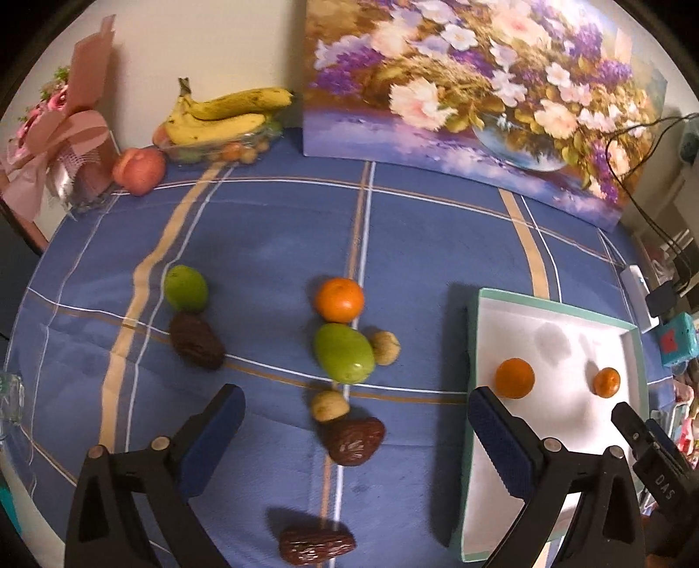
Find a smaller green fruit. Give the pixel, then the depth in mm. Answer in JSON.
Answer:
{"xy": [185, 288], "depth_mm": 190}

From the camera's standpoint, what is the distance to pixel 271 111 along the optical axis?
286 mm

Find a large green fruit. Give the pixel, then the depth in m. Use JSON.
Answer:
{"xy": [344, 358], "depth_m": 0.182}

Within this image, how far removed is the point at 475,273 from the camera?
253 millimetres

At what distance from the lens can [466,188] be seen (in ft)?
1.05

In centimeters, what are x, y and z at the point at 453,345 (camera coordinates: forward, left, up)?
(22.2, -8.7, -3.4)

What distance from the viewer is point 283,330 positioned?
0.720 feet

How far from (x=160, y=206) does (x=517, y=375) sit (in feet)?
1.49

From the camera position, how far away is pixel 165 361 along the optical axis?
19.6cm

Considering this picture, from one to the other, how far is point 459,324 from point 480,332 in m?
0.02

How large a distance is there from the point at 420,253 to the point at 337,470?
0.696 feet

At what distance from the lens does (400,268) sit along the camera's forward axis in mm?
252

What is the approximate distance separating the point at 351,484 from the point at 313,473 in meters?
0.03

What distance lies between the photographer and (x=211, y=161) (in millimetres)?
329

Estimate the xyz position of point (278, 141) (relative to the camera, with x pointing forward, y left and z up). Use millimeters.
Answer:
(356, 118, 263)

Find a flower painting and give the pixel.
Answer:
(481,87)

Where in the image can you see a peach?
[140,170]

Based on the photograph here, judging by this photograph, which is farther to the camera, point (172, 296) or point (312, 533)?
point (172, 296)

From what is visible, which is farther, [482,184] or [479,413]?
[482,184]

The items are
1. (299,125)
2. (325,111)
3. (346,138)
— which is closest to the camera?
(325,111)

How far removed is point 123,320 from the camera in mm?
208
